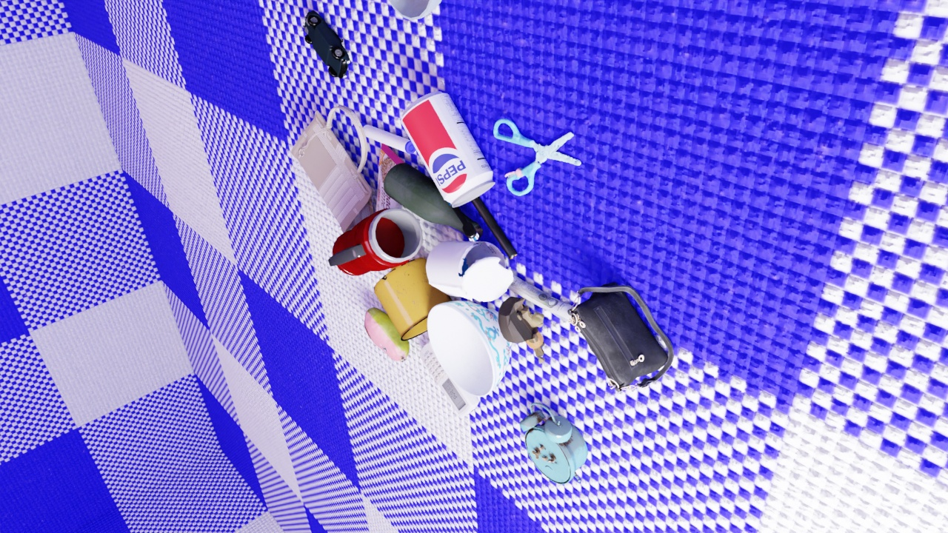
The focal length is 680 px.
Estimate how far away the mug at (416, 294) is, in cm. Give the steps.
Opposite edges: (389, 271), (425, 332)
Physical span across the line of sight ≈ 10.8 cm
Span in pixels = √((425 - 389)² + (332 - 271)²) = 71 px
Distance from the camera = focal length · physical span / span in pixels = 680 · 10.8 / 71 = 103.4 cm
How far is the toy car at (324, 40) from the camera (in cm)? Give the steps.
Opposite edges: (306, 16), (346, 71)
Physical span across the line of sight ≈ 10.2 cm
Span in pixels = √((346 - 306)² + (71 - 16)²) = 68 px
Distance from the camera = focal length · physical span / span in pixels = 680 · 10.2 / 68 = 102.0 cm
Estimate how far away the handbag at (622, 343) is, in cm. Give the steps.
Opposite edges: (584, 287), (645, 386)
Physical span across the line of sight ≈ 12.7 cm
Span in pixels = √((645 - 584)² + (386 - 287)²) = 116 px
Distance from the camera = focal length · physical span / span in pixels = 680 · 12.7 / 116 = 74.4 cm
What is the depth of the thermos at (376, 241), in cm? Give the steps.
Opposite edges: (328, 259), (423, 235)
Physical span across the line of sight ≈ 14.8 cm
Span in pixels = √((423 - 328)² + (259 - 235)²) = 98 px
Distance from the camera = focal length · physical span / span in pixels = 680 · 14.8 / 98 = 102.7 cm
